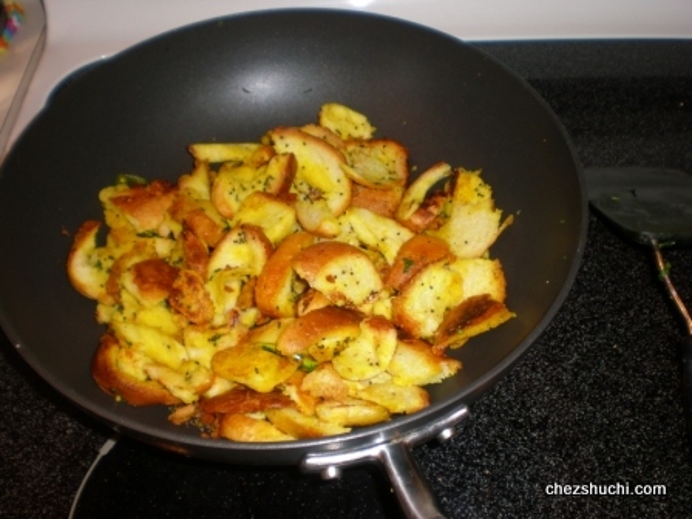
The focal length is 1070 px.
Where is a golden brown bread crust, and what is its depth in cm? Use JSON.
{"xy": [244, 402], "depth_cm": 59.5}
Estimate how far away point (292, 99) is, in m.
0.76
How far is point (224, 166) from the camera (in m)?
0.71
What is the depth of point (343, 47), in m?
0.74
